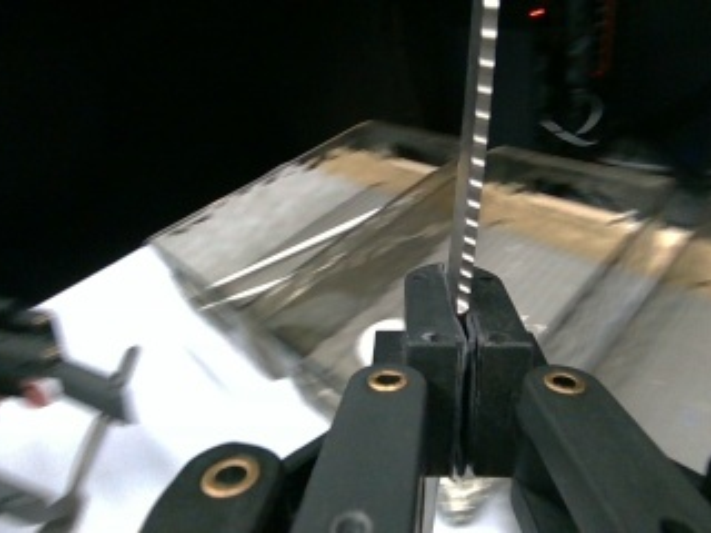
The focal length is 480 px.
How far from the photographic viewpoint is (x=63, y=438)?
0.384 meters

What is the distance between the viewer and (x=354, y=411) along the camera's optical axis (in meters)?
0.063

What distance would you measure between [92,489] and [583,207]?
0.419m

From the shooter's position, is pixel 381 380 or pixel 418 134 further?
pixel 418 134

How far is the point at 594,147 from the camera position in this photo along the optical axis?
1603 mm

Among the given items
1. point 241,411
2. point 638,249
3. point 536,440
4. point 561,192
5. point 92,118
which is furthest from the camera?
point 92,118

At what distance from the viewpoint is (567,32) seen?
4.825ft

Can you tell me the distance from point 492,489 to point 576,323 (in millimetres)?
105

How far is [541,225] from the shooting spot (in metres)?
0.418

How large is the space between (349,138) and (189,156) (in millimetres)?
423

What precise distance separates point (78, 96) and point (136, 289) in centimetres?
37.0

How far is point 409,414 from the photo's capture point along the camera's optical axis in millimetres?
62

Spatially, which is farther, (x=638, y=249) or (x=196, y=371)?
(x=196, y=371)

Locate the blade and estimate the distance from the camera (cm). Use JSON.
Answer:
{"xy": [474, 134], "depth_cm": 7.8}

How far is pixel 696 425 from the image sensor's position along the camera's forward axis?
0.262m

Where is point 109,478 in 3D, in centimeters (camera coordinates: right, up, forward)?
(-16.6, -14.5, 34.3)

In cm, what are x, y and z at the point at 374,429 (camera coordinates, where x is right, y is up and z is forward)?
(0.2, -2.0, 6.0)

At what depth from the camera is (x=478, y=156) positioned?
0.079 m
